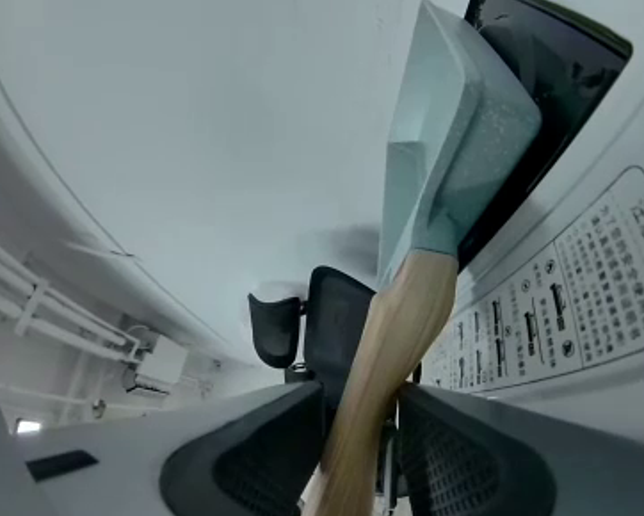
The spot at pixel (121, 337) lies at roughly 245.4 centimeters from the camera.
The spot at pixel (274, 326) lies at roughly 94.0 centimeters from the camera.
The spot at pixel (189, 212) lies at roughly 97.8 centimeters from the camera.
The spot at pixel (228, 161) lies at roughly 70.7 centimeters from the camera.
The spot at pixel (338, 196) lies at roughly 73.4 centimeters from the camera.
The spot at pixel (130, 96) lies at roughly 57.3 centimeters from the camera.
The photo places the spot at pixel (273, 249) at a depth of 108.0 centimeters.
